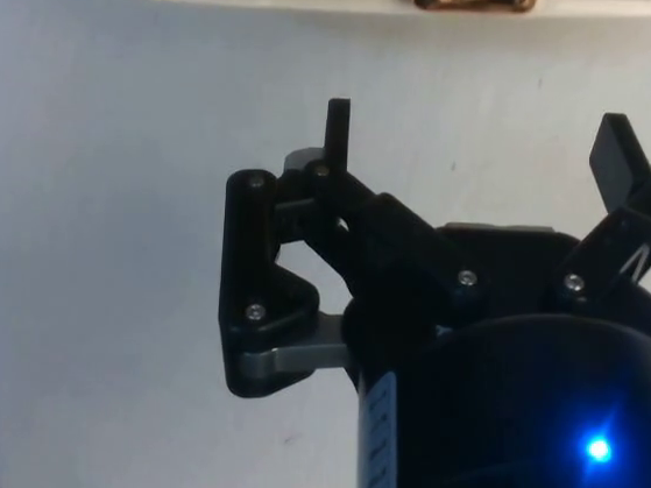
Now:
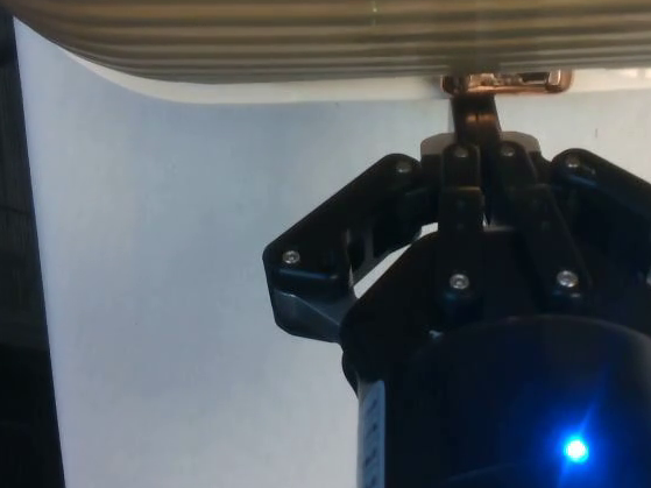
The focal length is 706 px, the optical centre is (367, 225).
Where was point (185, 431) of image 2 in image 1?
[118, 369]
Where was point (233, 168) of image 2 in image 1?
[183, 97]
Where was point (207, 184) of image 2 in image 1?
[155, 112]
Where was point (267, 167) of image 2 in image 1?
[218, 97]
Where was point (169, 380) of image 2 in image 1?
[103, 316]
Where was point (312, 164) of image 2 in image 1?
[265, 98]
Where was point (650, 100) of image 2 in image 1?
[592, 53]
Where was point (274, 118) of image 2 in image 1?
[228, 47]
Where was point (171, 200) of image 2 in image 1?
[116, 127]
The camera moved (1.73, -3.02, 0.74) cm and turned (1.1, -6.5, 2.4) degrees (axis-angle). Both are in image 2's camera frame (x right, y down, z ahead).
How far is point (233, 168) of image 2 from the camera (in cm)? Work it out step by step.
In image 1: (183, 97)
Lens distortion: small
With the camera's turn undone = (183, 97) rotated by (-1.1, 6.5, -2.4) degrees = (262, 120)
Disparity in y = 120 - 168 = -48 px
Pixels from centre = 120 - 225 = -105 px
Depth = (focal length · move down - pixels from centre · move ahead) / disparity = (706 · (-3.02) - (-105) · 0.74) / (-48) = (-2132.12 - (-77.7)) / (-48) = -2054.42 / (-48) = 42.8 cm
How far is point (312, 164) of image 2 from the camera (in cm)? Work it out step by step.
In image 1: (265, 98)
Lens distortion: small
With the camera's turn undone = (265, 98) rotated by (-1.1, 6.5, -2.4) degrees = (341, 116)
Disparity in y = 116 - 164 = -48 px
Pixels from centre = 116 - 225 = -109 px
Depth = (focal length · move down - pixels from centre · move ahead) / disparity = (706 · (-3.02) - (-109) · 0.74) / (-48) = (-2132.12 - (-80.66)) / (-48) = -2051.46 / (-48) = 42.7 cm
